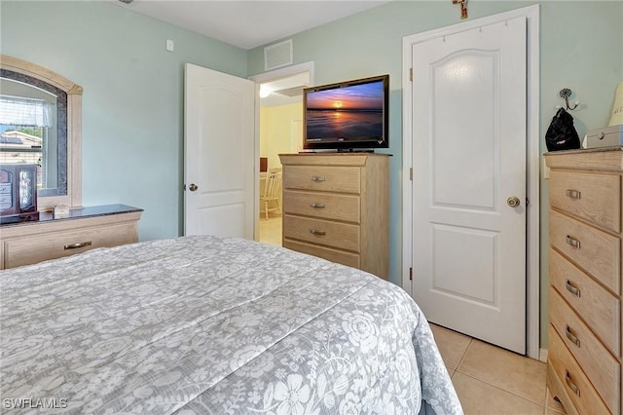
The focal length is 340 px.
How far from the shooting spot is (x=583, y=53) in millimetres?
1914

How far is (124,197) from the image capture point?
9.43 ft

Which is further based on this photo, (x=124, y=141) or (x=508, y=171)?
(x=124, y=141)

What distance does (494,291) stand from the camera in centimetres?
226

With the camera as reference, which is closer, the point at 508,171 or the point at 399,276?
the point at 508,171

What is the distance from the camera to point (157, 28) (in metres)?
3.00

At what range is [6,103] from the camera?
231cm

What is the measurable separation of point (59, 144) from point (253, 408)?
2746 mm

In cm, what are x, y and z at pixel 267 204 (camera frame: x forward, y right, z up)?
(732, -95, 7)

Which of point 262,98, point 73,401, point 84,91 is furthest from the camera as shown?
point 262,98

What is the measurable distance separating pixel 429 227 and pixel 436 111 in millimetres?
841

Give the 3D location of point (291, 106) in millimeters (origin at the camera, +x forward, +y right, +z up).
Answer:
(7555, -444, 2241)

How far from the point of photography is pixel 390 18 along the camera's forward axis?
2.65 m

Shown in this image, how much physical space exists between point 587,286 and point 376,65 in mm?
2125

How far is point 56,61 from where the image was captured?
8.14 ft

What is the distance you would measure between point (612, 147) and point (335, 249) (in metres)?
1.69

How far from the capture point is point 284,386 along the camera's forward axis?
0.67 meters

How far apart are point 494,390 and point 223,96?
10.5ft

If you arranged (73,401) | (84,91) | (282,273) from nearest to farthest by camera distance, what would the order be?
(73,401) → (282,273) → (84,91)

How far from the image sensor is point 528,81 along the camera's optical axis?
2.07 m

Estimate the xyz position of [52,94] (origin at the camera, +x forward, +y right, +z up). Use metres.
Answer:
(2.49, -1.91, 0.83)

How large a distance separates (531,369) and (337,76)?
2.57 meters

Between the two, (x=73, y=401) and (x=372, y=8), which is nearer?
(x=73, y=401)
